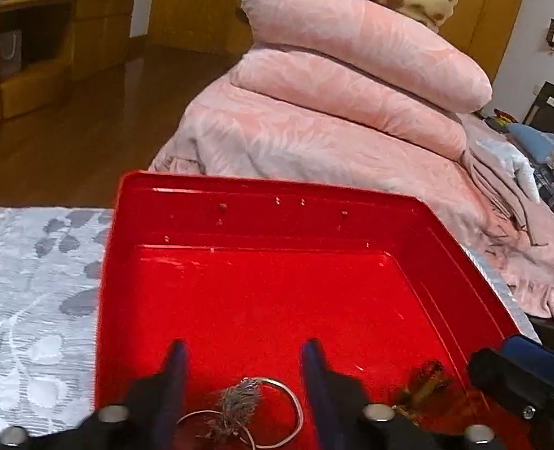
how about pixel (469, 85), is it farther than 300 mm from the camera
Yes
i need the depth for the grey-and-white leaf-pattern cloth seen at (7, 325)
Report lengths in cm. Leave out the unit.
16.3
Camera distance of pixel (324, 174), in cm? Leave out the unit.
65.9
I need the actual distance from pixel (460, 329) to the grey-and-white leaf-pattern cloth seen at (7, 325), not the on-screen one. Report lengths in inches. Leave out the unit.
12.8
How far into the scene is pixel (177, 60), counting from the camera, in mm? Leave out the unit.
2760
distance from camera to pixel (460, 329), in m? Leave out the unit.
0.239
